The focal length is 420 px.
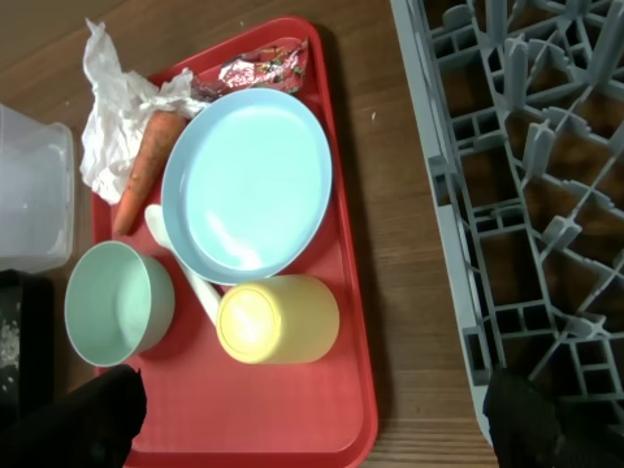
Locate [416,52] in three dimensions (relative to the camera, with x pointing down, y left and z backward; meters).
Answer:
(-0.107, -0.062, -0.247)

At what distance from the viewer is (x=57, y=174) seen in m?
0.52

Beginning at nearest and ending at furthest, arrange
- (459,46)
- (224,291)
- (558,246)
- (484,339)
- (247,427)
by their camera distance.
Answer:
(484,339) < (558,246) < (459,46) < (247,427) < (224,291)

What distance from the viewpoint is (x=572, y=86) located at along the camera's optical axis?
287 mm

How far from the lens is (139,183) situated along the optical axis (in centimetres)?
43.8

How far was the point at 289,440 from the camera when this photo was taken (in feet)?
1.16

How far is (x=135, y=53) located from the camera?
51.0cm

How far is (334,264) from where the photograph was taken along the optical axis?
35.9 cm

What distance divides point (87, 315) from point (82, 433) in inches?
16.10

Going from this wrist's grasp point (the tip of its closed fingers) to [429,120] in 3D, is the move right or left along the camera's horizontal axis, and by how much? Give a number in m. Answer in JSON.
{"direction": "right", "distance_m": 0.067}

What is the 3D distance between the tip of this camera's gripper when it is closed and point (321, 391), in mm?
271

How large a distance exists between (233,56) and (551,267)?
0.35 metres

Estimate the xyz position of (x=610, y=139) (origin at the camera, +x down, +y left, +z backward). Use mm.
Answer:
(-60, -190, -266)

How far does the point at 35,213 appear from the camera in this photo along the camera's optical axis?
476 mm

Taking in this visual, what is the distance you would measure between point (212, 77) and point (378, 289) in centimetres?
28.3

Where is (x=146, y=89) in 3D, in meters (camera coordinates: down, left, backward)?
(-0.153, 0.175, -0.442)

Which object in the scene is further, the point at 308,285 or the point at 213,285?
the point at 213,285

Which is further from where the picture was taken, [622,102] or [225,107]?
[225,107]

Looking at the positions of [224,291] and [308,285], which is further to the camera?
[224,291]

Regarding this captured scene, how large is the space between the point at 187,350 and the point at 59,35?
1.576 feet

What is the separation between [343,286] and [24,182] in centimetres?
37.9

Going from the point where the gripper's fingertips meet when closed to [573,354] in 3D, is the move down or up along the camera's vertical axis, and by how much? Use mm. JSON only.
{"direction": "down", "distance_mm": 41}

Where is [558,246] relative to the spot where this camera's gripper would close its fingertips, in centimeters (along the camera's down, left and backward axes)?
(-2.7, -15.3, -16.4)

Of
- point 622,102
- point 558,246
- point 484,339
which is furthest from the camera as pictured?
point 622,102

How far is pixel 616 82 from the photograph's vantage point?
27.5 cm

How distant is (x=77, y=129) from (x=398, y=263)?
1.467 ft

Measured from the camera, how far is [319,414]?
34.7 centimetres
